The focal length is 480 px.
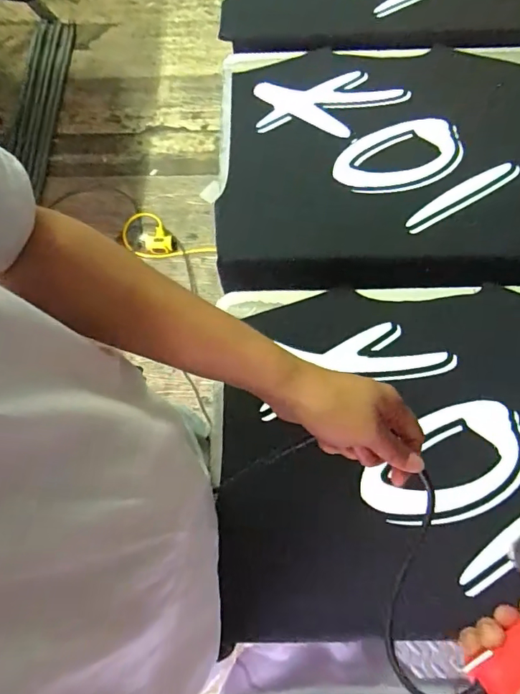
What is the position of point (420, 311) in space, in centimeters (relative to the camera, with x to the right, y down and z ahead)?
(22.0, -5.1, 64.3)

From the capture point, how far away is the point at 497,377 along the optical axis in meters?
0.617

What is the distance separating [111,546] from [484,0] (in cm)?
103.3

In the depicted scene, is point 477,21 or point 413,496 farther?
point 477,21

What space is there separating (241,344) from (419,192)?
0.474m

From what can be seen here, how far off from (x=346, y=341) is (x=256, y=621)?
0.336 m

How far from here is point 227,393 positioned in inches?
24.19

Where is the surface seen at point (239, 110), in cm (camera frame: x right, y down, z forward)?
(-3.2, -39.0, 74.8)

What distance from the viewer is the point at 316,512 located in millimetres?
589

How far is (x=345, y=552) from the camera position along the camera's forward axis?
0.568 meters

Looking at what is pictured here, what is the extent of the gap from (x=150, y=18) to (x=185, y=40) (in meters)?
0.247

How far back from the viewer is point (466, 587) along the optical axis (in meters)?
0.548

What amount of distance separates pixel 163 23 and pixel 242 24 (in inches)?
52.24

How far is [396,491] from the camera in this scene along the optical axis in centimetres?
57.8

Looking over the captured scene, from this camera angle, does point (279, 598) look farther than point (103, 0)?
No

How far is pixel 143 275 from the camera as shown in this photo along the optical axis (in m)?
0.362

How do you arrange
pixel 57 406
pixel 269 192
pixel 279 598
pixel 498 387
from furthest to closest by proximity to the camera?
pixel 269 192, pixel 498 387, pixel 279 598, pixel 57 406

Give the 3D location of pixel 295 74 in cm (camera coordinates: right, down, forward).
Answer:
(6.2, -46.9, 77.3)

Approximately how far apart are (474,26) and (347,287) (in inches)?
22.08

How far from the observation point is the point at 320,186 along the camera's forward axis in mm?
715

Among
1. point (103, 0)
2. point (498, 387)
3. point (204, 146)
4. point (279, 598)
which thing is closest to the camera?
point (279, 598)

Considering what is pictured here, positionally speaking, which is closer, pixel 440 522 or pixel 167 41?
pixel 440 522

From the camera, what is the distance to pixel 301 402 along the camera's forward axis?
0.372 m
